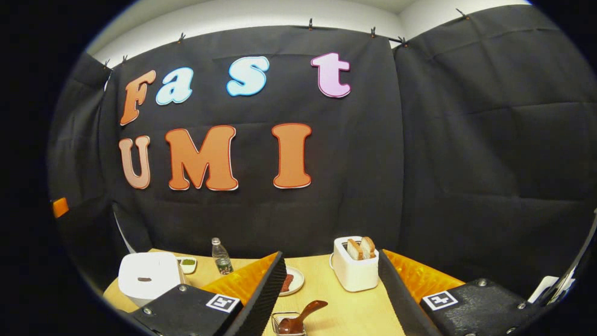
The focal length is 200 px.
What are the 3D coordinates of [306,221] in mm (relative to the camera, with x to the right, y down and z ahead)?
(32, 275, 851)

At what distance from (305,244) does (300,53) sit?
3.435ft

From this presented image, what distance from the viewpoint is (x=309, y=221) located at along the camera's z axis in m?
0.853

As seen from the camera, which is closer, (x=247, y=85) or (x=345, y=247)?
(x=345, y=247)

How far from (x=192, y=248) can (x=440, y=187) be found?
1.243m

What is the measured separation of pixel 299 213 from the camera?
84.6cm

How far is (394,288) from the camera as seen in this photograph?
0.088 meters

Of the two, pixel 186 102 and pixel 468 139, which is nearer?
pixel 468 139

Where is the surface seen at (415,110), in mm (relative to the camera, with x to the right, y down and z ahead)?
(565, -329, 786)

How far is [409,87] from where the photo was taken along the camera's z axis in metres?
0.803

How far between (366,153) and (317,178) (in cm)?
26.3

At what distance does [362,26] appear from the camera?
32.36 inches

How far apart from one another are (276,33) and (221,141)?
2.263 ft

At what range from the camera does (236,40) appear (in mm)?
752

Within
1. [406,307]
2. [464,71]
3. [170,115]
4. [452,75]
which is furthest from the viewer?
[170,115]

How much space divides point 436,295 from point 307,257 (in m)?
0.837

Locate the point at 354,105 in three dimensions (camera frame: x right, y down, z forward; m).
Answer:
(0.254, -0.334, 0.834)

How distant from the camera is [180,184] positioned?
0.786m

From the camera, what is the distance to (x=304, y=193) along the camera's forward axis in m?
0.843

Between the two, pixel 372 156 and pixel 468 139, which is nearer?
pixel 468 139

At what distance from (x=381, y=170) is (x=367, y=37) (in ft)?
2.865

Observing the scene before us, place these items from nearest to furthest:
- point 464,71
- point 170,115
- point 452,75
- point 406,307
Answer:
point 406,307 → point 464,71 → point 452,75 → point 170,115

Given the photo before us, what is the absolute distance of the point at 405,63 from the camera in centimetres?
80.6
